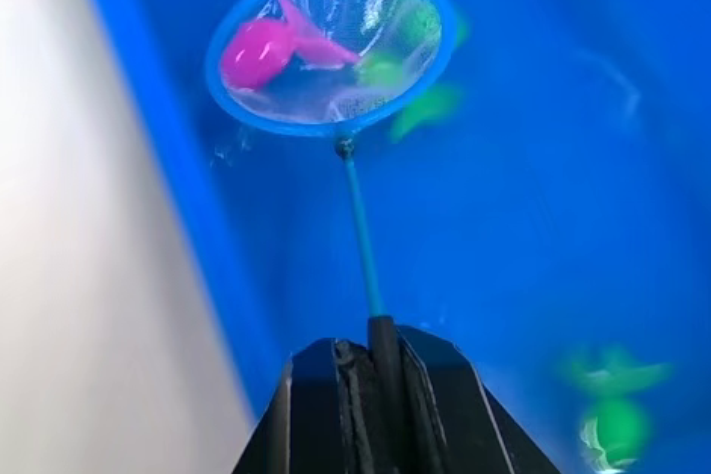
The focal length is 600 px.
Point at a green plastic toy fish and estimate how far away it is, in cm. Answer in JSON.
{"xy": [617, 426], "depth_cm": 16.9}
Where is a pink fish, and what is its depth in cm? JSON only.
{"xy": [263, 44], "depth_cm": 17.7}
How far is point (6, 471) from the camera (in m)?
0.18
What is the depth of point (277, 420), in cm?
6.7
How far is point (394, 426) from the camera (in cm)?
7.1
